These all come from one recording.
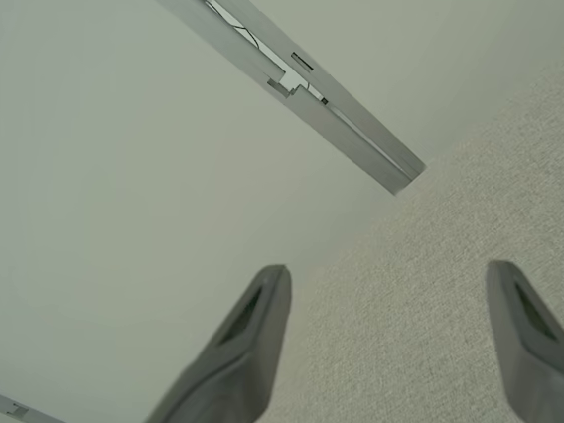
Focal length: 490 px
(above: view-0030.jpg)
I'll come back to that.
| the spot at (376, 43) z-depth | 26.8 inches |
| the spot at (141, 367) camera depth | 43.3 inches |
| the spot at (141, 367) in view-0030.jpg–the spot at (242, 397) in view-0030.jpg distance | 43.4 inches |
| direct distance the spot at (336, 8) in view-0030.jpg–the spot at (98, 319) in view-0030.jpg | 29.5 inches |
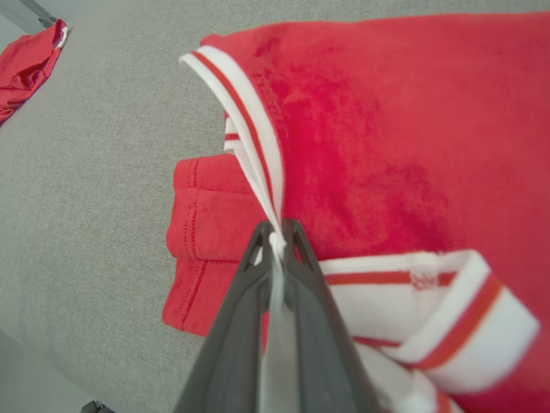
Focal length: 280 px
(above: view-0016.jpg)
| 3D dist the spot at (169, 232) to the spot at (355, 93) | 5.4 inches |
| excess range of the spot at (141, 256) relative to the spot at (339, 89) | 2.7 inches |
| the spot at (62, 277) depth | 10.1 inches |
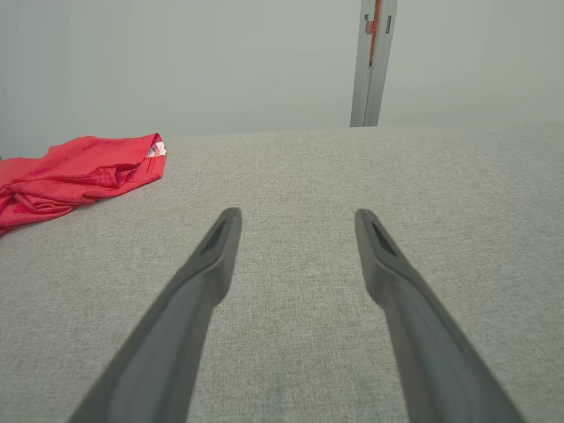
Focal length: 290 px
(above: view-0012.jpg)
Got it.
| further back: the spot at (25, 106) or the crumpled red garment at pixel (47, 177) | the spot at (25, 106) |
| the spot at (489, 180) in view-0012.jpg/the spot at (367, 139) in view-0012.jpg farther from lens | the spot at (367, 139) in view-0012.jpg |
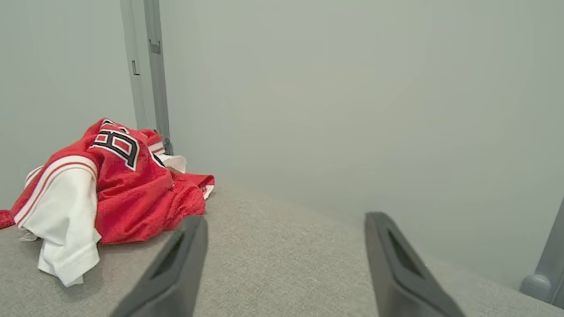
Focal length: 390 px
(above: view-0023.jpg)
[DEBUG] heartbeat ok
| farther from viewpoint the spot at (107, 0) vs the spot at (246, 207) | the spot at (107, 0) |
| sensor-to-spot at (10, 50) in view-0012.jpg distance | 24.3 inches |
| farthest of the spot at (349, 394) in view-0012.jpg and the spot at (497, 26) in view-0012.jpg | the spot at (497, 26) in view-0012.jpg |
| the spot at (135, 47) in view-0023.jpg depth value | 40.6 inches |
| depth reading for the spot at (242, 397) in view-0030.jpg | 3.3 inches |
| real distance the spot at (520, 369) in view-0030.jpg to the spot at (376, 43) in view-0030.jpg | 26.2 inches |
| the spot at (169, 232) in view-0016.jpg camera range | 7.0 inches |
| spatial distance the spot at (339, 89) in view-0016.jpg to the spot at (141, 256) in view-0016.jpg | 7.3 inches |
